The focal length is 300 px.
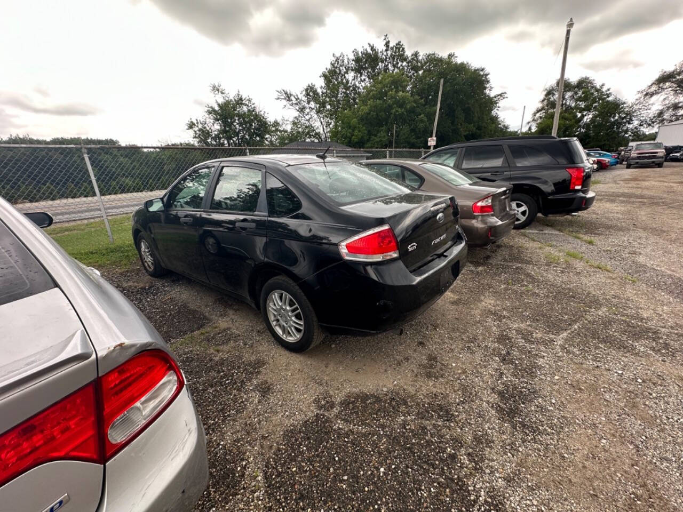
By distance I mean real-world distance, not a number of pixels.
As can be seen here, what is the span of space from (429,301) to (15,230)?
234 cm

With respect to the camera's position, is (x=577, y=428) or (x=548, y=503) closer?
(x=548, y=503)

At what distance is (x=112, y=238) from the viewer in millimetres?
6004

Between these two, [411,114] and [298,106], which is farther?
[298,106]

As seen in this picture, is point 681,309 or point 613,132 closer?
point 681,309

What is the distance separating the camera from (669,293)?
3.52 meters

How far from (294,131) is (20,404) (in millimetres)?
44470

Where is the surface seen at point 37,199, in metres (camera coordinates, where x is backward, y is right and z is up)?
(-6.32, -6.35, 1.17)

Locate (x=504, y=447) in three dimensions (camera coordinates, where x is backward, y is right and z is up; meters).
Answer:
(-1.79, 0.97, -1.13)

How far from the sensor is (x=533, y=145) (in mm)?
5820

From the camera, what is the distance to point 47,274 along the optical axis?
1.04 m

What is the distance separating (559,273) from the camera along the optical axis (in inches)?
162

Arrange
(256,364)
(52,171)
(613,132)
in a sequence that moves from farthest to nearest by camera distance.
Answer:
(613,132), (52,171), (256,364)

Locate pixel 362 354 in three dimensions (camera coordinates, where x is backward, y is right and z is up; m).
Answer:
(-2.66, 0.18, -0.86)

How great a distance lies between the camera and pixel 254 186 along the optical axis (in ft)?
8.96

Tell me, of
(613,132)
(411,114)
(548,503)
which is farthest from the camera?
(613,132)

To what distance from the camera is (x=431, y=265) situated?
248 centimetres

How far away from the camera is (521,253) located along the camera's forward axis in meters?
4.94

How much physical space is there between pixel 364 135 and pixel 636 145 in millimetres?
22030

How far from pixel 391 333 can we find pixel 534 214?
4752mm

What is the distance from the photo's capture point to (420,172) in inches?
185

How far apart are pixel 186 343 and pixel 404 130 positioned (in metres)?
33.9

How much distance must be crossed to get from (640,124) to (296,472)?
5866cm
